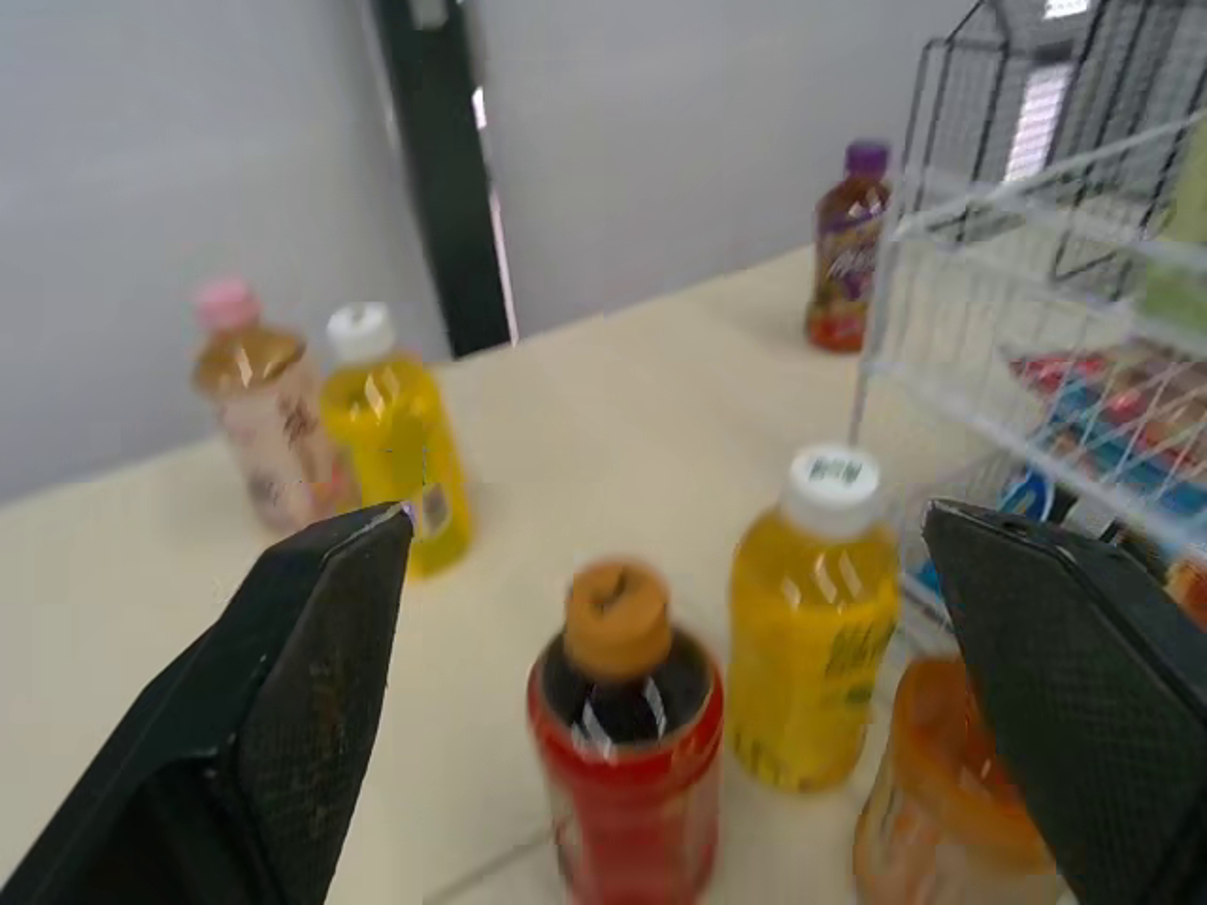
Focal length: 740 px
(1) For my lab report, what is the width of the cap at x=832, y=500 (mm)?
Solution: Around 28 mm across.
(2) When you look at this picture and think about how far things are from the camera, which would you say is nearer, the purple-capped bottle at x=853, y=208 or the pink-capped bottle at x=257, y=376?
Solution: That would be the pink-capped bottle.
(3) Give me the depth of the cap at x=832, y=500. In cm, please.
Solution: It's 22.9 cm away.
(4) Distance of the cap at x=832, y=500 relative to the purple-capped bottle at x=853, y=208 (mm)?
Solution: Approximately 369 mm.
